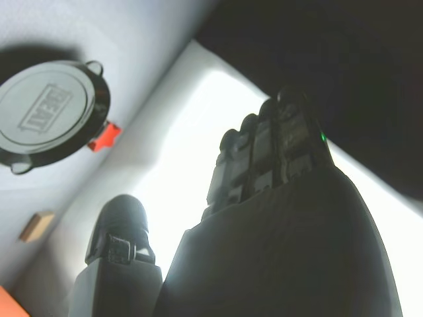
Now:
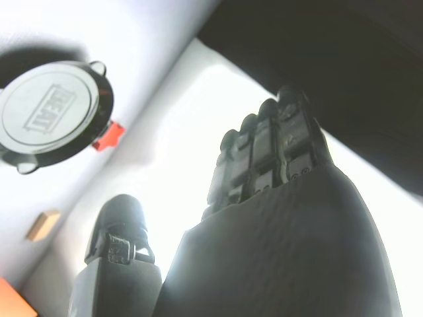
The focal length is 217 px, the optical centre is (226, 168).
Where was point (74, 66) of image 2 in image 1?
[70, 65]
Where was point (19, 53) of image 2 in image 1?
[15, 52]
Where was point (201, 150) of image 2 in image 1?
[198, 152]
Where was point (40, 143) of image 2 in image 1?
[35, 143]
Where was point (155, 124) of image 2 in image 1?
[152, 125]
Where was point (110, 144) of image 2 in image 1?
[106, 144]
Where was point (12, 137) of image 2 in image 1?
[6, 136]
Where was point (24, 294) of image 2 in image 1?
[16, 295]
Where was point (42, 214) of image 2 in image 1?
[36, 214]
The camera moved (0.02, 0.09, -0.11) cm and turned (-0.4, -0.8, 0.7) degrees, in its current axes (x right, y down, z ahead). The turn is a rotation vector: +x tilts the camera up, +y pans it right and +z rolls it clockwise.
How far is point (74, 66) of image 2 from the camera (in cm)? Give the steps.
Same point in image 1: (70, 65)
Lens distortion: small
Without the rotation = (70, 65) rotated by (0.4, 0.8, -0.7) degrees = (73, 66)
Parallax in x = 73 − 74 = -1 px, too small to triangulate
Depth ≈ 24.8 cm
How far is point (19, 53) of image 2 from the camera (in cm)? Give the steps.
Same point in image 1: (15, 52)
Lens distortion: too large to triangulate
Depth ≈ 20.9 cm
